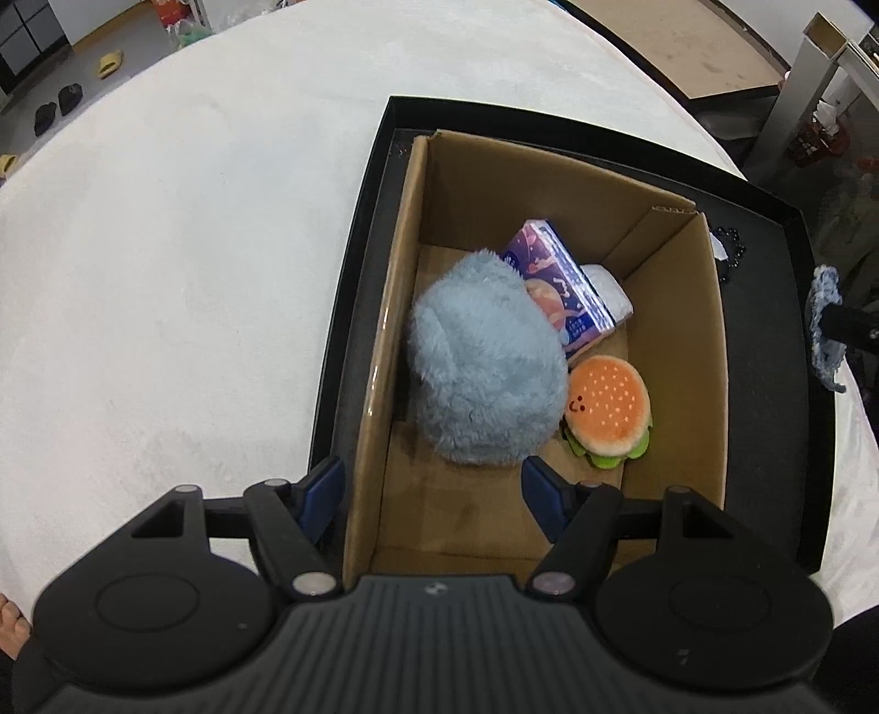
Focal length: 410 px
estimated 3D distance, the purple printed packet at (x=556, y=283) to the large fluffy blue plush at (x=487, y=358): 68 mm.
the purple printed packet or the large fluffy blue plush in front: The large fluffy blue plush.
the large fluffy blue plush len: 98 mm.
